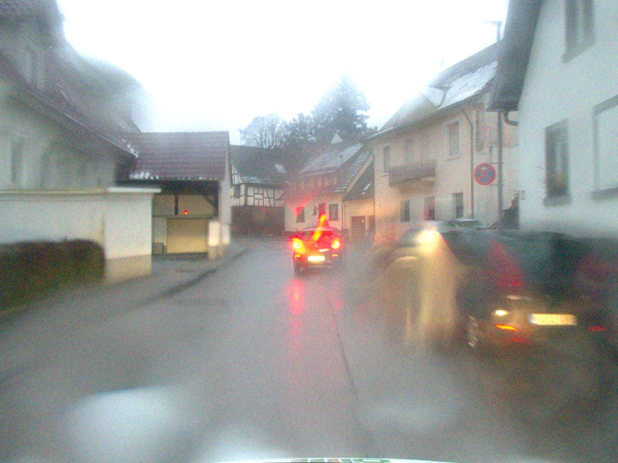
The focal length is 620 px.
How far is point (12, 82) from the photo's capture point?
1572 cm

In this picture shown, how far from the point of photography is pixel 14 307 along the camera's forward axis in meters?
10.6

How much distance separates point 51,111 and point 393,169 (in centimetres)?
2175

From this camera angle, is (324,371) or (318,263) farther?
(318,263)

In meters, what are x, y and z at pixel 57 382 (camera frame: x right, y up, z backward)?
(-2.53, -1.45, -6.28)

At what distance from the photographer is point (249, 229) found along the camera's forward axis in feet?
202

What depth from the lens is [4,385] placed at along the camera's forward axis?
6.34 meters

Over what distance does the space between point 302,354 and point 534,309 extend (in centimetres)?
280

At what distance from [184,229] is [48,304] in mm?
20721

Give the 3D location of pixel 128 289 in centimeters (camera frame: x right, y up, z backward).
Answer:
(-431, -131, -1491)

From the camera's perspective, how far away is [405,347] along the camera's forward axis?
815 cm

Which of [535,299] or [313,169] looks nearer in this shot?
[535,299]

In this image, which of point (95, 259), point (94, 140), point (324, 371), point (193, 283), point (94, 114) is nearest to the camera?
point (324, 371)

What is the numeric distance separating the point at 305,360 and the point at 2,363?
11.4 ft

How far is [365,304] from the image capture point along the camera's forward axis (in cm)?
1214

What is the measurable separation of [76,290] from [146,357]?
6688 millimetres

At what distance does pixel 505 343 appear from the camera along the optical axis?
7359 mm

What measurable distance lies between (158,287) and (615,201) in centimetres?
1032

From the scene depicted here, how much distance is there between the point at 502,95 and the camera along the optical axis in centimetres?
1568

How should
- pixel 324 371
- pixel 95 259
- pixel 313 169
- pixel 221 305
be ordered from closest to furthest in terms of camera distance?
pixel 324 371, pixel 221 305, pixel 95 259, pixel 313 169

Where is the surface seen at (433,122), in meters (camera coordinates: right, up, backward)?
(6.70, 5.55, -33.38)

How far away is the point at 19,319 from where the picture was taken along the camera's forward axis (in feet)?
35.3

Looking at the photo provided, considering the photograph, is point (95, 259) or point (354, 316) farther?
point (95, 259)
